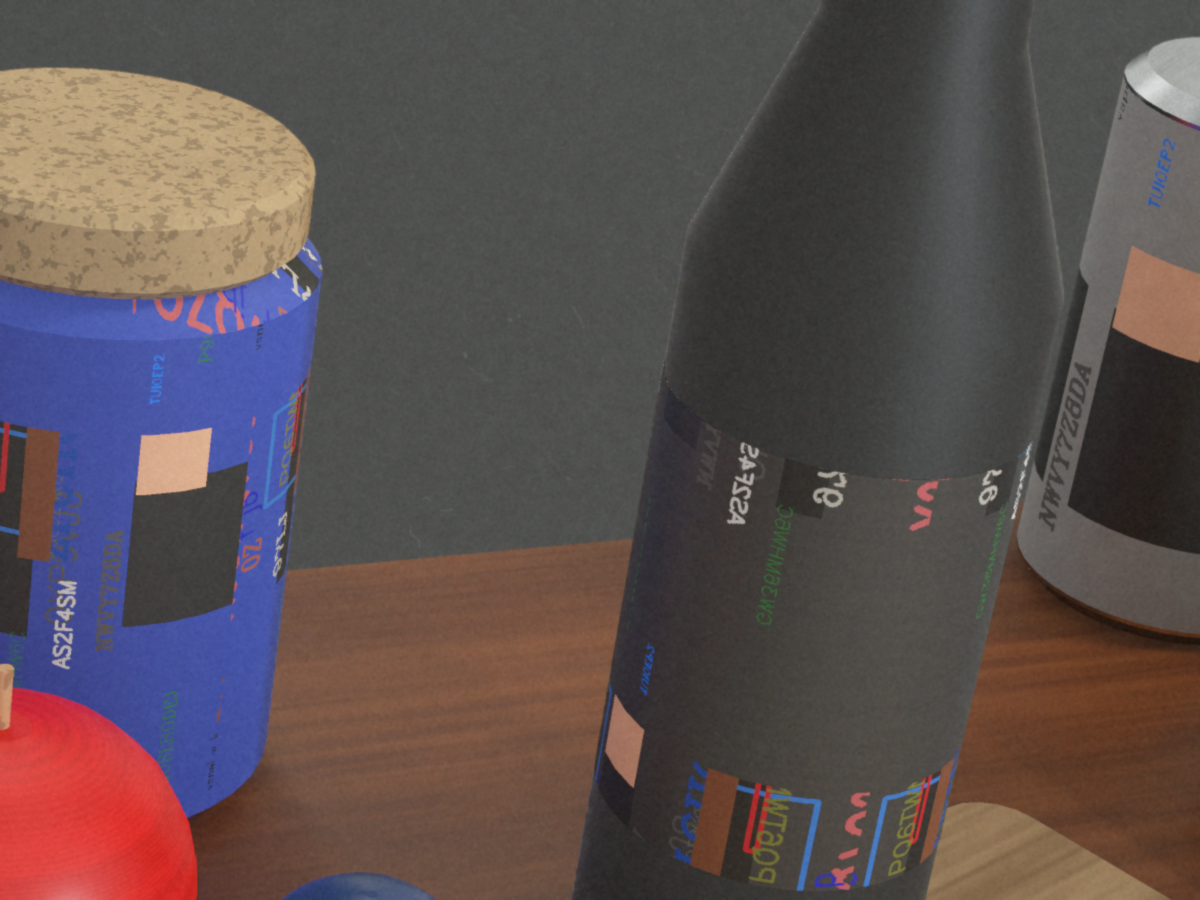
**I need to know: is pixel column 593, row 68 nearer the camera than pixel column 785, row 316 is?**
no

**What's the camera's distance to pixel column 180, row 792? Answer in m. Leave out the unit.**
0.551

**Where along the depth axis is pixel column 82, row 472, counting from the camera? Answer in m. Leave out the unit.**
0.513

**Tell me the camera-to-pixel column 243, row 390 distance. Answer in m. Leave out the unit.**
0.521

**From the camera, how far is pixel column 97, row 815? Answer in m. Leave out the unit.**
0.465

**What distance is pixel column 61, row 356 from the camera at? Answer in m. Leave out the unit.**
0.504

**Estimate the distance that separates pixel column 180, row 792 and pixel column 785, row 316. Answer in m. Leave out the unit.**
0.159

